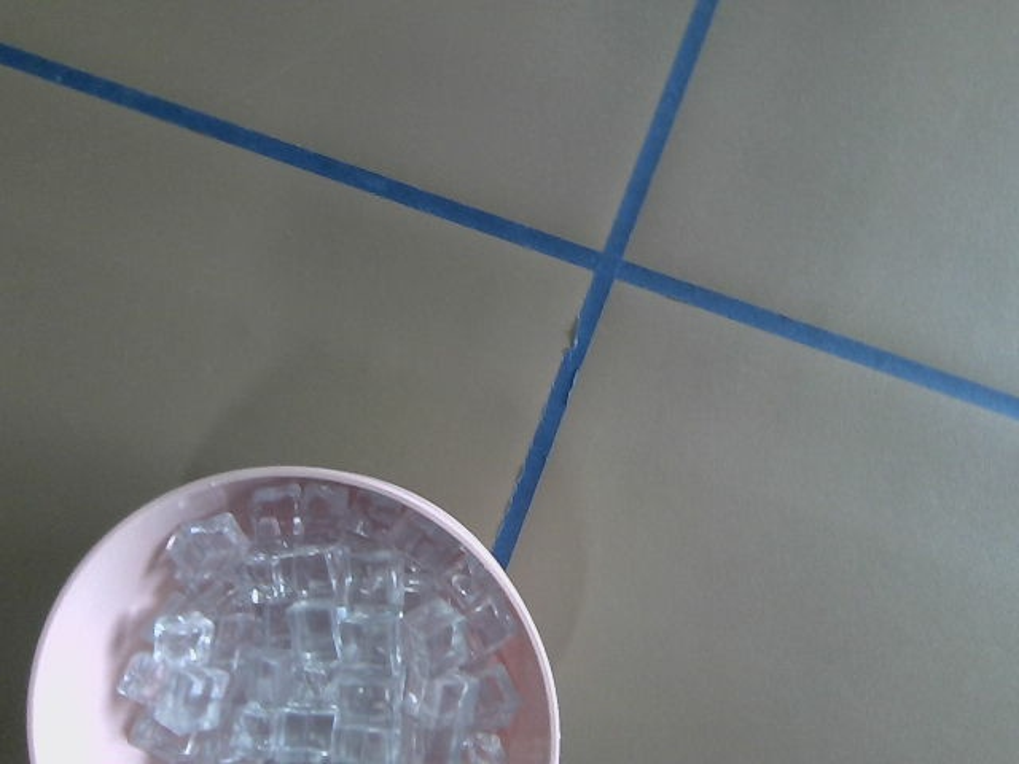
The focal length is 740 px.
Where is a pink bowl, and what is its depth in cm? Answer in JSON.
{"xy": [80, 720], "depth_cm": 30.0}
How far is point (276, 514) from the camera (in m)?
0.32
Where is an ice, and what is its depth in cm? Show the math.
Location: (182, 640)
Endpoints: (155, 638), (212, 638)
Apparent size = 212 - 155 = 57 px
Physical size: about 2.4 cm
Depth = focal length * physical size / apparent size = 740 * 2.4 / 57 = 31.2 cm
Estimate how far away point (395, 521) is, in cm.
31.3
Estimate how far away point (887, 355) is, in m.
0.35
